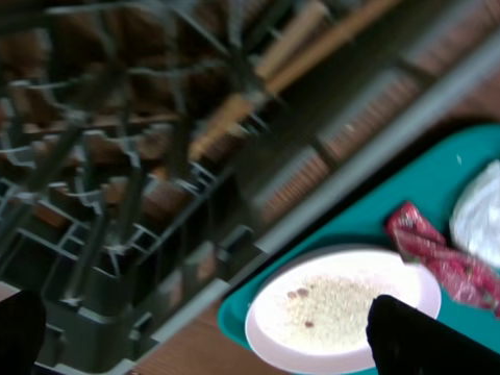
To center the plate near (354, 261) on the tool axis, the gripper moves 0.131 metres to the right and 0.120 metres down.
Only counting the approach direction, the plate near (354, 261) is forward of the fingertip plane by 0.172 metres.
